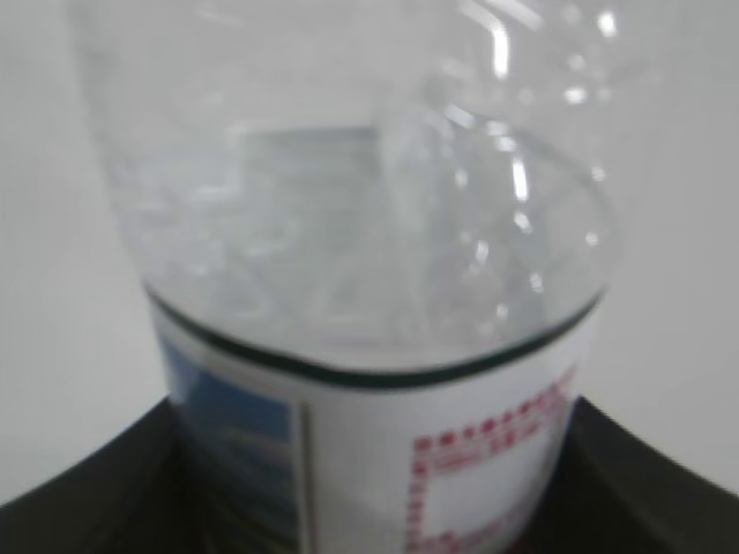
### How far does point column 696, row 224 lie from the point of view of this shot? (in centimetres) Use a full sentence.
The estimated depth of point column 696, row 224 from the camera is 32.4 cm.

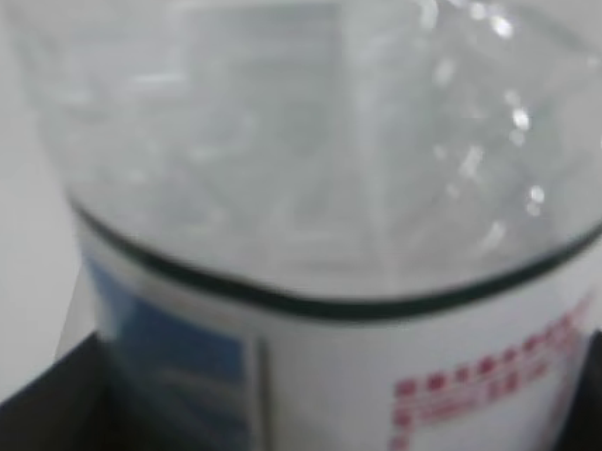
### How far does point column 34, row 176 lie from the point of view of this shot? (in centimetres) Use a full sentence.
The estimated depth of point column 34, row 176 from the camera is 47.3 cm.

